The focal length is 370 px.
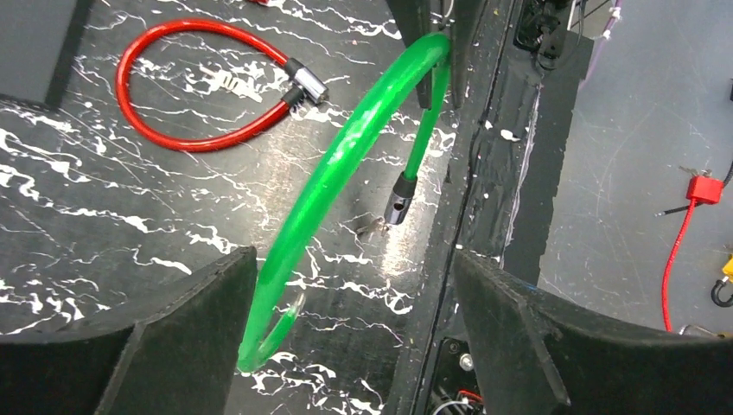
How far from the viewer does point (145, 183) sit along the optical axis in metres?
0.442

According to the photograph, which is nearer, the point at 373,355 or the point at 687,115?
the point at 373,355

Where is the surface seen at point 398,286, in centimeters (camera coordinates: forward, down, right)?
(46.5, 9.4, 4.9)

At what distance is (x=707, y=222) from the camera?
528mm

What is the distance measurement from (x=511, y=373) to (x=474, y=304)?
0.102ft

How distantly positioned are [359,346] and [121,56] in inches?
17.86

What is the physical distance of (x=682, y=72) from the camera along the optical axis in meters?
0.551

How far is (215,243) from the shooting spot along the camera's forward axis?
0.444 metres

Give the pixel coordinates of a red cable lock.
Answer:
(194, 145)

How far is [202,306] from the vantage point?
0.100 m

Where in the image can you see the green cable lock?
(341, 155)

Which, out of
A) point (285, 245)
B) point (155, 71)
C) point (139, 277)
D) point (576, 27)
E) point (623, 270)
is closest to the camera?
point (285, 245)

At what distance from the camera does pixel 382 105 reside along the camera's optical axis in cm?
12.9

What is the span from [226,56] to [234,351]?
441 millimetres

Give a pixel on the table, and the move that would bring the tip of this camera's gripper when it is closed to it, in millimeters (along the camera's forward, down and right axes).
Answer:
(86, 216), offset (280, -11, -315)

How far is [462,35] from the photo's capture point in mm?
174

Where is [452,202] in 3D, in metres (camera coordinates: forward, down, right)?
(0.488, -0.011, 0.121)

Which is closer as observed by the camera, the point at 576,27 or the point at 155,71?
the point at 155,71

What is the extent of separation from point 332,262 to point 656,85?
21.18 inches

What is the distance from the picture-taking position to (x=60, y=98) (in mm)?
435
